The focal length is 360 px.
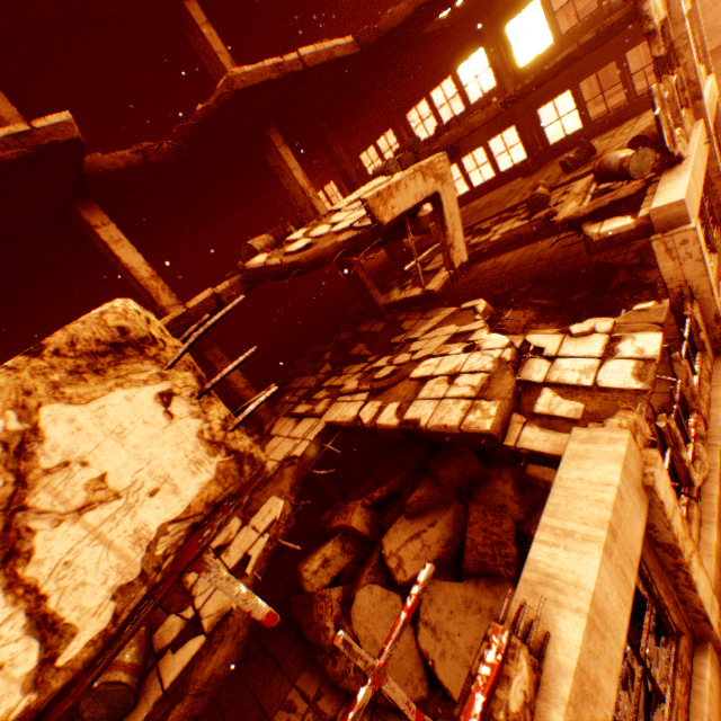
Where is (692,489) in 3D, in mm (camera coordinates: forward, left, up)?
(4715, -4339, -1687)

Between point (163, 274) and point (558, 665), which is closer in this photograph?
point (558, 665)

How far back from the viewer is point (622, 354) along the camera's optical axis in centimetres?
455

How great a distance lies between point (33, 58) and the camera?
7.31 m

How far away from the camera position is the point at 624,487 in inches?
111

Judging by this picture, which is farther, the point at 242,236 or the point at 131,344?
the point at 242,236

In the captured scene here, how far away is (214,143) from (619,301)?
10490mm

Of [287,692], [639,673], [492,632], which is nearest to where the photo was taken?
[492,632]

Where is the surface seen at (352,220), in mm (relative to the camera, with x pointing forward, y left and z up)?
(6230, 146, 2424)

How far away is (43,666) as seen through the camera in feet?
2.72

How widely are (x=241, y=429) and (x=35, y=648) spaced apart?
0.68 metres

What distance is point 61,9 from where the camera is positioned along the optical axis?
6781 mm

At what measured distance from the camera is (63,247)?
8.12m

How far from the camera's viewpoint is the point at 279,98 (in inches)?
330

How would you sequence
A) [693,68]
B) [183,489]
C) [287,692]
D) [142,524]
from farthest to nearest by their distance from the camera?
[693,68] > [287,692] > [183,489] > [142,524]

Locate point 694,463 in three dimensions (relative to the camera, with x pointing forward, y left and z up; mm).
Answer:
(4984, -4618, -1425)

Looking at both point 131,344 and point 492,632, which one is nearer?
point 131,344

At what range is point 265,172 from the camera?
44.0ft

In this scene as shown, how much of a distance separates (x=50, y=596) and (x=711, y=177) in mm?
13187

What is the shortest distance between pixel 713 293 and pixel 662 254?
3.57 ft

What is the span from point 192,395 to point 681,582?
490cm

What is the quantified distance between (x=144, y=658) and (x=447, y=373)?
5.27 metres

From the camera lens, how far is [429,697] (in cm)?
479
